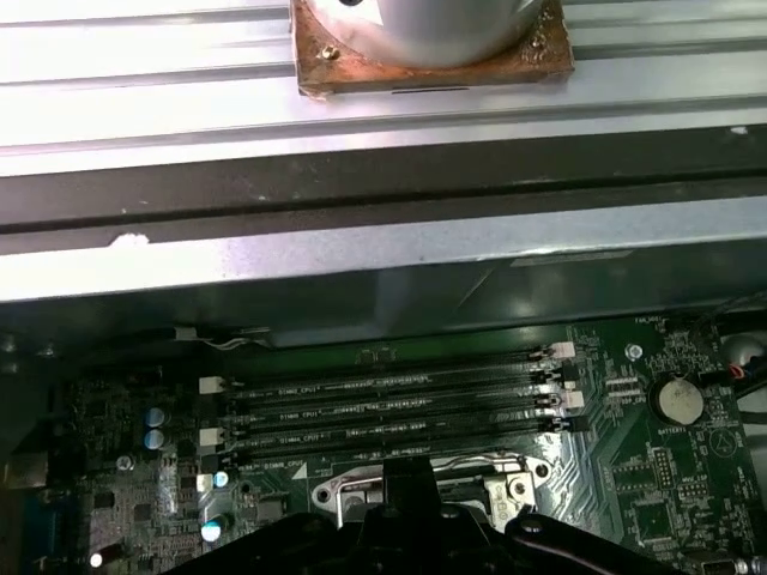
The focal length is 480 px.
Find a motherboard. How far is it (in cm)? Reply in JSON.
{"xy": [605, 428], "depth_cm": 21.0}
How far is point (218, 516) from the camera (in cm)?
19.3
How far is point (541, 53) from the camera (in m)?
0.267
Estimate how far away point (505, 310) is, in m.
0.184
